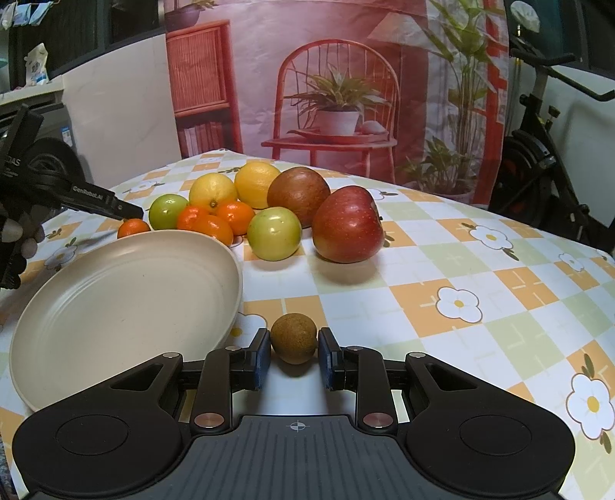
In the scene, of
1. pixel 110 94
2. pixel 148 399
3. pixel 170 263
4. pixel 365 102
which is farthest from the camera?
pixel 110 94

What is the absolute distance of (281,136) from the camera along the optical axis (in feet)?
2.842

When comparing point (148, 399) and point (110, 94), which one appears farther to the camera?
point (110, 94)

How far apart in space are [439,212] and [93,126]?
1.429 m

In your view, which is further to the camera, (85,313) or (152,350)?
(85,313)

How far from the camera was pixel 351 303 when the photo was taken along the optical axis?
0.204m

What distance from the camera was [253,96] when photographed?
0.774m

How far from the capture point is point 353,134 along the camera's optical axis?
871 millimetres

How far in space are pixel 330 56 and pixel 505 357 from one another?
3.000ft

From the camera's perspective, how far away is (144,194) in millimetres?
435

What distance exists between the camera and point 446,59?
0.698 metres

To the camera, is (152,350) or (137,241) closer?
(152,350)

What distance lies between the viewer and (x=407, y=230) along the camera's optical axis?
29.0cm

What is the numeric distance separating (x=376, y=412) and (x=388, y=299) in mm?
153

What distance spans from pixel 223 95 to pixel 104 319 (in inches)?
32.13

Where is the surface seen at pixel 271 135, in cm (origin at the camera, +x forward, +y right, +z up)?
(85.9, -7.6, 43.4)

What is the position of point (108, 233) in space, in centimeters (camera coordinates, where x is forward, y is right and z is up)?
(32.5, -24.9, 4.8)

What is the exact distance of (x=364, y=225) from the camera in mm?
205

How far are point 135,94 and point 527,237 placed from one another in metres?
1.394

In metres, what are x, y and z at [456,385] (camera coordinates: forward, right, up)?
(0.070, 0.048, -0.034)

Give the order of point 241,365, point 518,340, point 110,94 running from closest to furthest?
point 241,365 < point 518,340 < point 110,94

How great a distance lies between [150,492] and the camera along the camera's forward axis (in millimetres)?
33

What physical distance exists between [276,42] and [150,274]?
82.4cm
